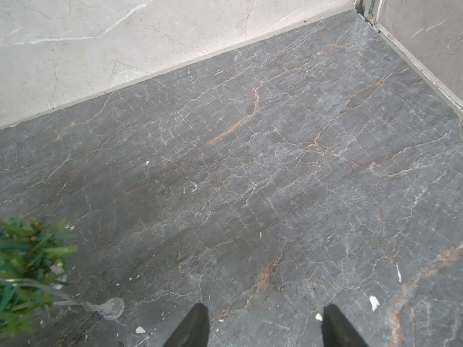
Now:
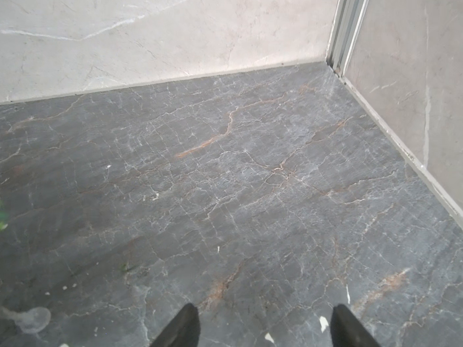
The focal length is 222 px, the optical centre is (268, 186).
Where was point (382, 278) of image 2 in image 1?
[436, 254]
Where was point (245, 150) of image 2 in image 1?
[275, 129]
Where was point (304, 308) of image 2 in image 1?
[353, 289]
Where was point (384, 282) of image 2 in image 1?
[438, 257]
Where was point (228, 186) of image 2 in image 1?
[262, 170]
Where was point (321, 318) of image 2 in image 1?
[371, 298]
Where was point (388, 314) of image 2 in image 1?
[445, 291]
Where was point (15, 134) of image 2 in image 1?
[62, 140]
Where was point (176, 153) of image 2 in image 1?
[207, 141]
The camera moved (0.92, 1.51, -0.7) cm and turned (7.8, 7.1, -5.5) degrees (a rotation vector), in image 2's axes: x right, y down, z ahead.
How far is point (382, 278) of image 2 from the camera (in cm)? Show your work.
Match in image 1: (436, 254)
Lens distortion: small, but non-square pixels can throw off triangulation
Estimated depth ≈ 21.4 cm
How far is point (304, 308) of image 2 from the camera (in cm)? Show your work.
Match in image 1: (353, 289)
Lens distortion: small, but non-square pixels can throw off triangulation
Estimated depth ≈ 19.6 cm
